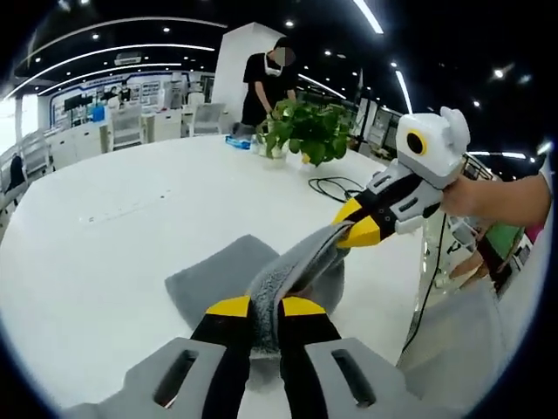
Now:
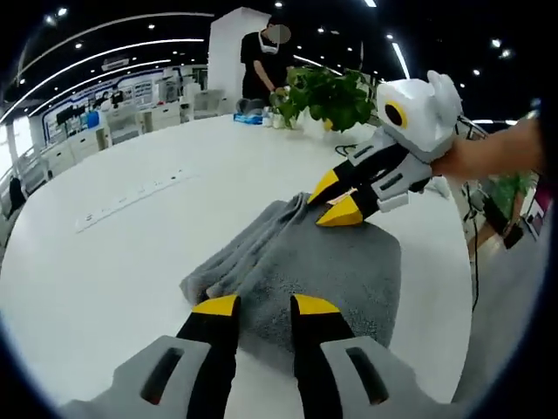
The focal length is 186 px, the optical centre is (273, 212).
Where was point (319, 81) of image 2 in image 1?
[302, 116]
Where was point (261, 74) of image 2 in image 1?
[260, 96]
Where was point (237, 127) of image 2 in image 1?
[227, 149]
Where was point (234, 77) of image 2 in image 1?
[239, 90]
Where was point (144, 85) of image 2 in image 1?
[152, 85]
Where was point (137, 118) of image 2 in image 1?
[140, 120]
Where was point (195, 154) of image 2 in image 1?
[184, 174]
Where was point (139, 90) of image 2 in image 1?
[146, 89]
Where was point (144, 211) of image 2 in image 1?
[137, 221]
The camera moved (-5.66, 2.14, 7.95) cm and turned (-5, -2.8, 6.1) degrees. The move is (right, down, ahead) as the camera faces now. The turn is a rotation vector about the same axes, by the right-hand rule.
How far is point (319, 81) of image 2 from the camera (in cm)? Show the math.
Same point in image 1: (302, 116)
Lens distortion: too large to triangulate
Depth by eye ≈ 47.7 cm
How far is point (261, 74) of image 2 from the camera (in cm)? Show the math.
Same point in image 1: (260, 96)
Lens distortion: too large to triangulate
Depth by eye ≈ 114.8 cm
